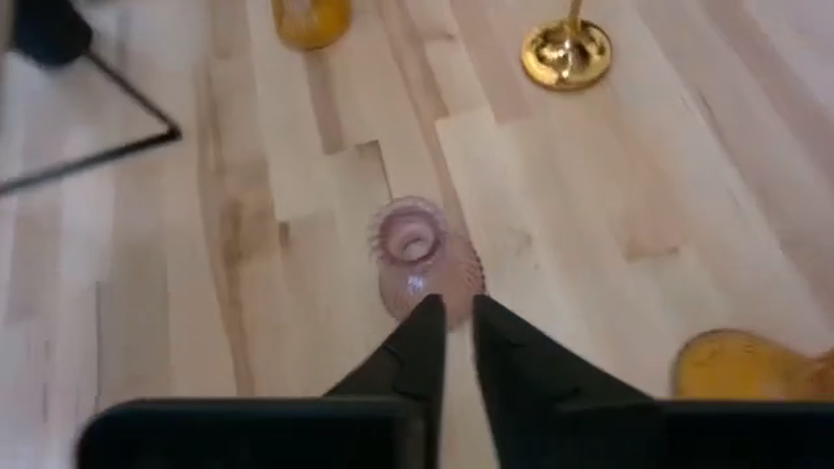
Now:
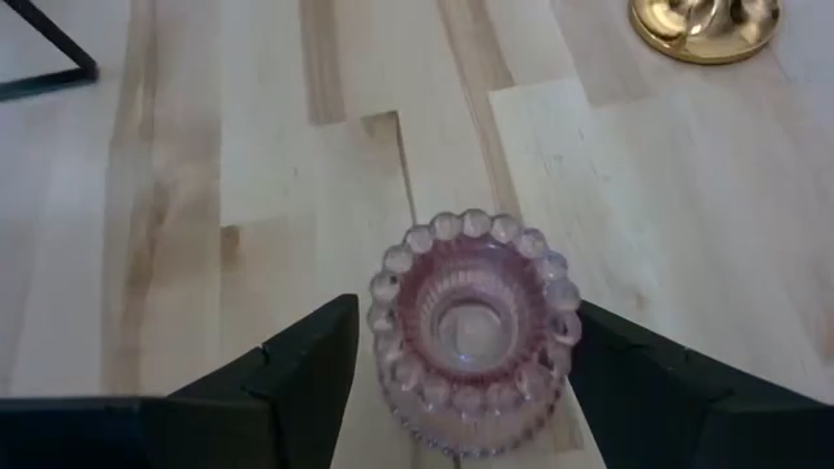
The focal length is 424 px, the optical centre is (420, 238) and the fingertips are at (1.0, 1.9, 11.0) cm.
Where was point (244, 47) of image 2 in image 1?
[274, 107]
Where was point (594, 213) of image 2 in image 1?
[500, 191]
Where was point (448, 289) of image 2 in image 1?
[405, 235]
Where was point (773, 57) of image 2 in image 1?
[608, 83]
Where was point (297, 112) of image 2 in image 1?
[314, 147]
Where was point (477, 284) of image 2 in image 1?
[417, 230]
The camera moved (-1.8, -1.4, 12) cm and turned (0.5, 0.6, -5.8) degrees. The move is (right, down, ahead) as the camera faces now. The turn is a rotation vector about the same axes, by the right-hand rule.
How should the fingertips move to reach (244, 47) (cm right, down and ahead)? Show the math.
Same point in image 1: (274, 107)
Lens distortion: small
With the camera's turn undone = (274, 107) rotated by (-0.5, -0.6, 5.8) degrees = (283, 96)
Disparity in y = 96 − 47 = 49 px
Pixels from centre = 96 − 238 = -142 px
Depth = (focal length × move down − pixels from centre × move ahead) / disparity = (424 × (-1.4) − (-142) × 12) / 49 = (-593.6 − (-1704)) / 49 = 1110.4 / 49 = 22.7 cm
Right of the camera ≈ -9.6 cm
Down from the camera ≈ -10.4 cm
Offset = (right, down, depth) − fingertips = (-9.6, -10.4, 22.7) − (1.0, 1.9, 11.0) = (-10.6, -12.3, 11.7) cm
If I closed now, would that point be between the fingertips? no
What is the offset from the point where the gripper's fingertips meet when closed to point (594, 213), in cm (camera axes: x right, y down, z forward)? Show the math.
Same point in image 1: (500, 191)
Lens distortion: small
With the camera's turn undone = (500, 191) rotated by (-0.5, -0.6, 5.8) degrees = (499, 203)
Disparity in x = 499 − 594 = -95 px
Pixels from centre = 499 − 420 = 79 px
Depth = (focal length × move right − pixels from centre × move ahead) / disparity = (424 × (-1.8) − 79 × 12) / (-95) = (-763.2 − 948) / (-95) = -1711.2 / (-95) = 18.0 cm
Right of the camera = (x − centre x) × depth / focal length = (594 − 420) × 18.0 / 424 = 7.4 cm
Down from the camera = (y − centre y) × depth / focal length = (213 − 238) × 18.0 / 424 = -1.1 cm
Offset = (right, down, depth) − fingertips = (7.4, -1.1, 18.0) − (1.0, 1.9, 11.0) = (6.4, -3.0, 7.0) cm
If I closed now, would that point be between the fingertips? no
